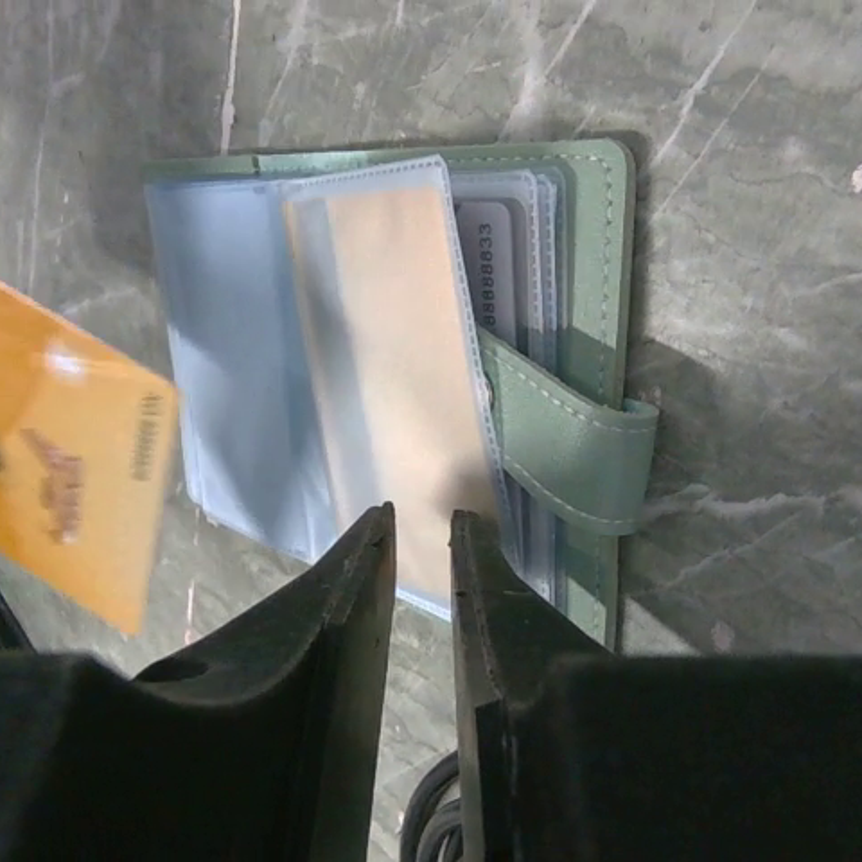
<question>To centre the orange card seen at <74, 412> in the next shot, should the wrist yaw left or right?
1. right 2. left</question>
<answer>2</answer>
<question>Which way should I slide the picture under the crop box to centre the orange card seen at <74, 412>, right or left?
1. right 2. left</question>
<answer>1</answer>
